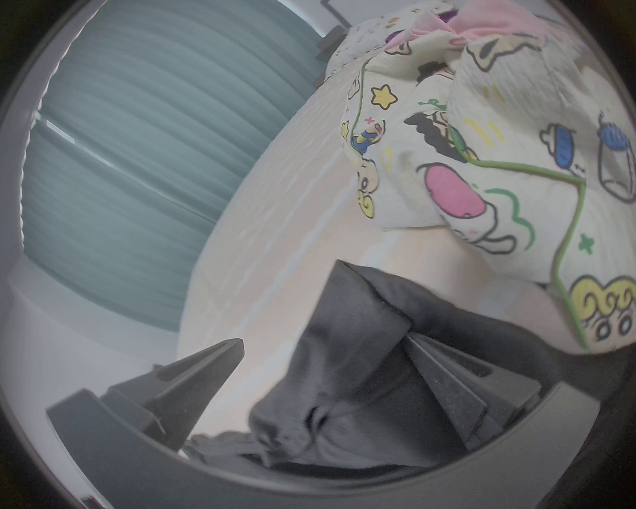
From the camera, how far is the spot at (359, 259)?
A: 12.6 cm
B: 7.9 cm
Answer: A
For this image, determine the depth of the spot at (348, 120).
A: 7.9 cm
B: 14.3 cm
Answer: B
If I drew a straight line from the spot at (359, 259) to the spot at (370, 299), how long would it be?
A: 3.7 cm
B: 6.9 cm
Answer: A
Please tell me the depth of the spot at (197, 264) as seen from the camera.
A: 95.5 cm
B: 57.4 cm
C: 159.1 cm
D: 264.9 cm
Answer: A
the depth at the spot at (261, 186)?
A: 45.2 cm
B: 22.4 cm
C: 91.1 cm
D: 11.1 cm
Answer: A
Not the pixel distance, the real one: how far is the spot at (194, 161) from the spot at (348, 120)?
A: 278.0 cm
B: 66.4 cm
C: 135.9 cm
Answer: C
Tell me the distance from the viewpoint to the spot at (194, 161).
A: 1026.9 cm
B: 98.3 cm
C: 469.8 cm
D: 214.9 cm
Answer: B
